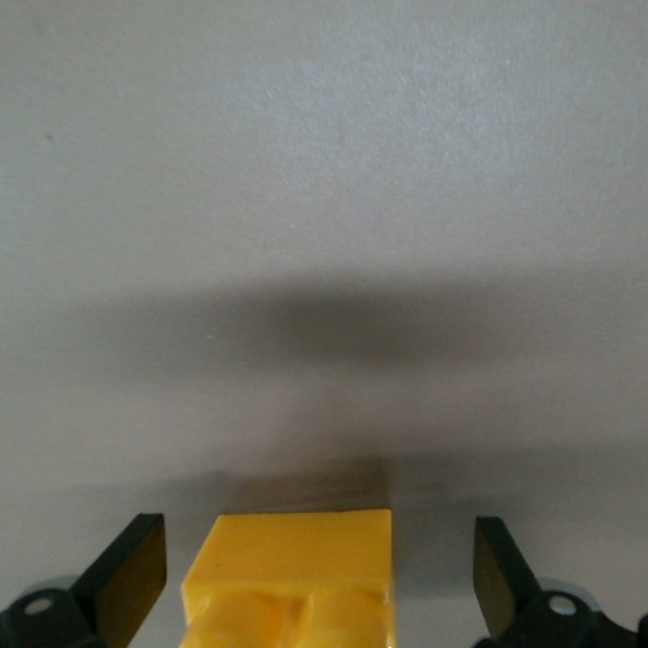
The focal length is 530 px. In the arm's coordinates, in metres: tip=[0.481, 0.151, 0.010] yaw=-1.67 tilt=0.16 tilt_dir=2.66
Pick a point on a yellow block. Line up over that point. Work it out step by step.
Yellow block: pixel (294, 574)
Spot straight below the gripper: (329, 494)
Offset right in the picture ≈ -0.007 m
Offset up in the picture ≈ -0.010 m
Picture right, in the arm's axes = (cos(yaw), sin(yaw)) = (cos(-1.67), sin(-1.67)) = (-0.099, -0.995)
Picture up, in the arm's axes = (-sin(yaw), cos(yaw)) = (0.995, -0.099)
Move = offset right × picture right + offset up × picture up = -0.007 × (-0.099, -0.995) + (-0.010) × (0.995, -0.099) = (-0.009, 0.008) m
Target = tip + move = (0.481, 0.151) + (-0.009, 0.008) = (0.472, 0.159) m
Distance to move = √((-0.009)² + 0.008²) = 0.012 m
Lined up to begin with (within 0.02 m)? 0.012 < 0.02, so yes
